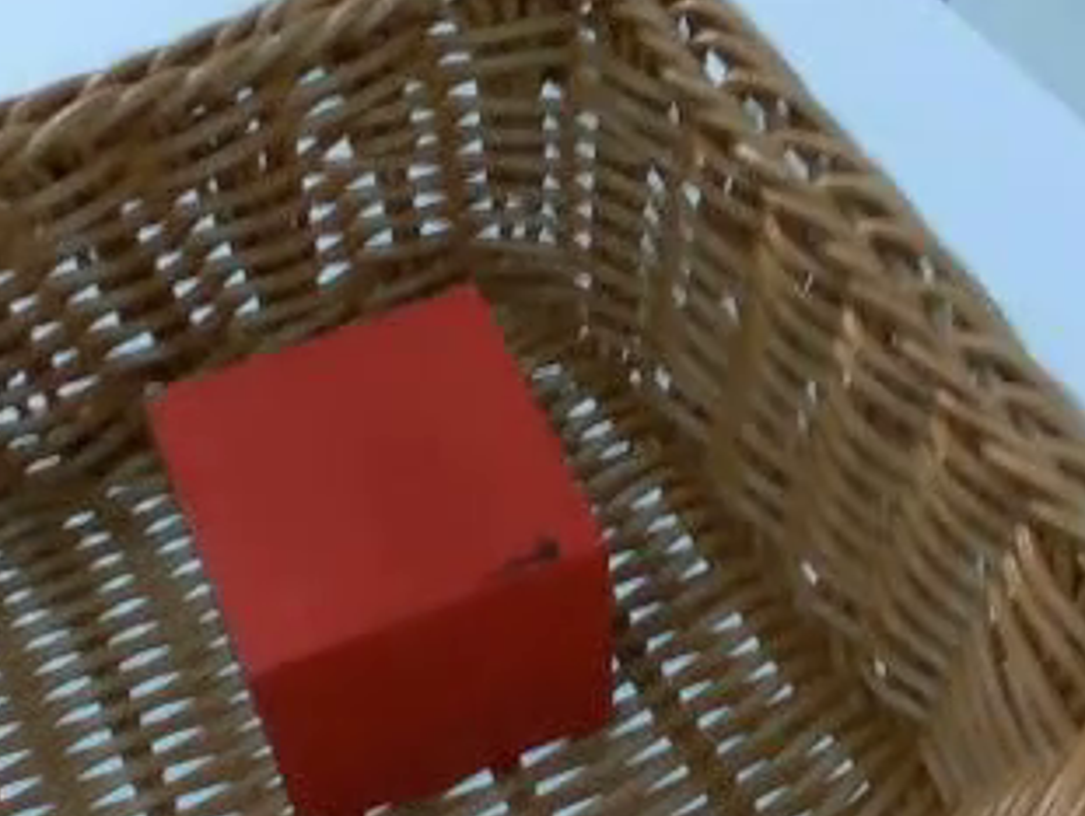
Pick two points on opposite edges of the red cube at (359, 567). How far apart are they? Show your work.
Actual size: about 5.1 cm
Edge pixels: (226, 619), (578, 483)
Size in pixels = sqrt((578 - 226)^2 + (619 - 483)^2) = 377 px
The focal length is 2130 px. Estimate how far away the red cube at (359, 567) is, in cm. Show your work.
Depth = focal length * actual size / size in pixels = 2130 * 5.1 / 377 = 28.8 cm
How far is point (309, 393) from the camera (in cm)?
29.7
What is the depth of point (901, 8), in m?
0.811
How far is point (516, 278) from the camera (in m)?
0.375
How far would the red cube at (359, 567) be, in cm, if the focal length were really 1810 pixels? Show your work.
Depth = focal length * actual size / size in pixels = 1810 * 5.1 / 377 = 24.5 cm
